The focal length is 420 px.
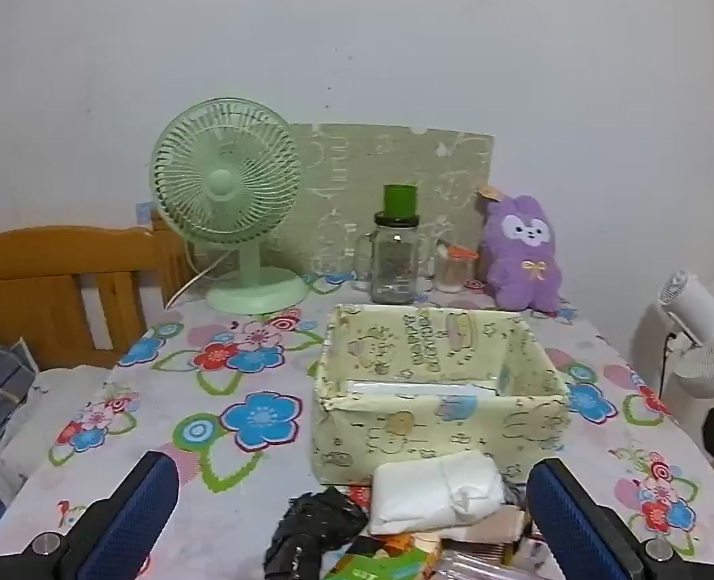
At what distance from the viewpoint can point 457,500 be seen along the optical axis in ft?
0.769

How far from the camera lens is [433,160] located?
72.2 cm

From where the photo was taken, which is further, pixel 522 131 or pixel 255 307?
pixel 522 131

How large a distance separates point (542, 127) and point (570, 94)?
0.096 metres

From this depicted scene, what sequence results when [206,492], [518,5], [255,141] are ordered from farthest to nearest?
[518,5], [255,141], [206,492]

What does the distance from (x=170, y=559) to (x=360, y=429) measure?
6.88 inches

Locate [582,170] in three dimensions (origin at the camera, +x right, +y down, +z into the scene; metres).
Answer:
(0.442, -0.247, 0.717)

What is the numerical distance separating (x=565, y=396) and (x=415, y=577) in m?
0.172

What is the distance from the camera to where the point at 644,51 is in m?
0.612

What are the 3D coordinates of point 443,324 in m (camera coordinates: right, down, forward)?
(0.088, 0.035, 0.420)

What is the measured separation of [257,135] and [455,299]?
16.23 inches

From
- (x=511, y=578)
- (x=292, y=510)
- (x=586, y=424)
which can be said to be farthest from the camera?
(x=586, y=424)

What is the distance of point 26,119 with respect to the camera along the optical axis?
64.4 centimetres

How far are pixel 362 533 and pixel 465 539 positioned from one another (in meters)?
0.070

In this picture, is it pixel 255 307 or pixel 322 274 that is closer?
pixel 255 307

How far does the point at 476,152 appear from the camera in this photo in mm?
715

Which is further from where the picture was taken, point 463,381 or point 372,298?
point 372,298

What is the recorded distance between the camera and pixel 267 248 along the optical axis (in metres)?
0.780

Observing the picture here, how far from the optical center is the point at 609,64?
0.633 m

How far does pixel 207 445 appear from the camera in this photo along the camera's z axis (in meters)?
0.352

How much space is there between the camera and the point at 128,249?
733mm

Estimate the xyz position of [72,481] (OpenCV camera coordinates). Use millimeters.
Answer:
(-261, 166, 286)

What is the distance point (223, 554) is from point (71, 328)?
801 mm
